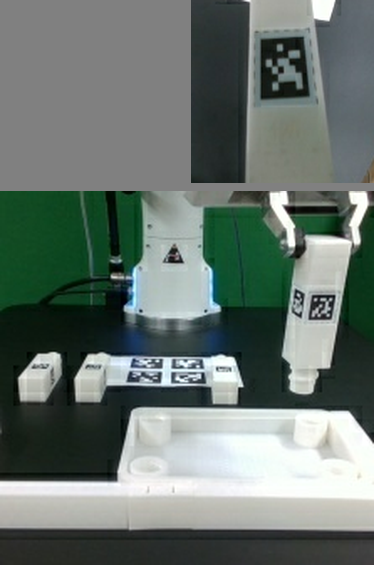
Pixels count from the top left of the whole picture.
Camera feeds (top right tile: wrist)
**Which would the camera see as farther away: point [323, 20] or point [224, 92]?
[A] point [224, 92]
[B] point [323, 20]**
A

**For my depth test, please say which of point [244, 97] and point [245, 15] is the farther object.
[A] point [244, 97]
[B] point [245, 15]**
A

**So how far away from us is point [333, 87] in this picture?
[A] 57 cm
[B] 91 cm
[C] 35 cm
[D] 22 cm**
C

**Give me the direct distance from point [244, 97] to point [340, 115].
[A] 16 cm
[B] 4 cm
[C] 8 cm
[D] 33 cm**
A

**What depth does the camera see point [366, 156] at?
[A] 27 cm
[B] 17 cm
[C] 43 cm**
C

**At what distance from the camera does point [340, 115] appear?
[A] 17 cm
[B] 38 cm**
B

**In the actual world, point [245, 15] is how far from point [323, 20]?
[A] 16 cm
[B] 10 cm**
B

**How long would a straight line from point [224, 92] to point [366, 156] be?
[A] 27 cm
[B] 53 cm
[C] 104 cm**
A

